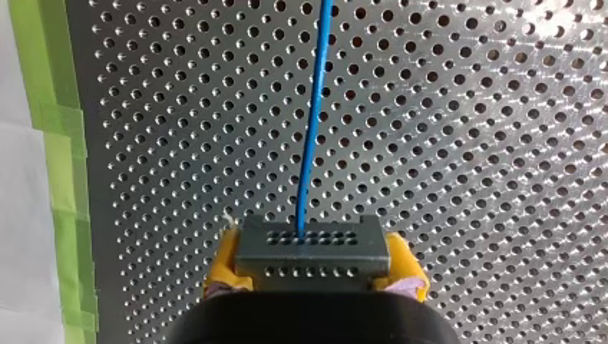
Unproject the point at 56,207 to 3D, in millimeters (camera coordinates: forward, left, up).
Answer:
(430, 247, -23)

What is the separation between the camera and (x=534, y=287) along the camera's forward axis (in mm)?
394

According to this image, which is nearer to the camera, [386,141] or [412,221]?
[386,141]

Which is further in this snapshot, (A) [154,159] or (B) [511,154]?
(A) [154,159]

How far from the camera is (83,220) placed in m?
0.43

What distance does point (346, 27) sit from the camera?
0.33m

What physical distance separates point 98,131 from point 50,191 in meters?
0.09

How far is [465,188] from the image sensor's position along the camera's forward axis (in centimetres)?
36.4

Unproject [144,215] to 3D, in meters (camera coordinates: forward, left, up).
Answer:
(0.420, 0.157, -0.031)

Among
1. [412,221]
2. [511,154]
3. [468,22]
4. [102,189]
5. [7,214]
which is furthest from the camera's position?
[7,214]

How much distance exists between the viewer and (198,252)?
0.43 metres

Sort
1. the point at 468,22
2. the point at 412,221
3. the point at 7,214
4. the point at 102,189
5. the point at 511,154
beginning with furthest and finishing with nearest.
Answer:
the point at 7,214, the point at 102,189, the point at 412,221, the point at 511,154, the point at 468,22

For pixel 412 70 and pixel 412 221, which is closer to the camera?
pixel 412 70

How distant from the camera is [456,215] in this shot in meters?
0.38

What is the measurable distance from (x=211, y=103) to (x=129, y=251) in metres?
0.19

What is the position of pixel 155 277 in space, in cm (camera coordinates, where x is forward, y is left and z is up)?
(44.8, 15.5, -9.7)

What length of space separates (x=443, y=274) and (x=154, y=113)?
29.8 centimetres

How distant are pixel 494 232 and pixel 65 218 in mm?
408

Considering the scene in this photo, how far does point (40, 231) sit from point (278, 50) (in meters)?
0.31

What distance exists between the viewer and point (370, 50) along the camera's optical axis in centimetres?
32.9

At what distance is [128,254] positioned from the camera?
0.44 meters

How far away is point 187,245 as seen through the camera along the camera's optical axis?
1.400 ft

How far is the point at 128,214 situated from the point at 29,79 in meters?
0.15
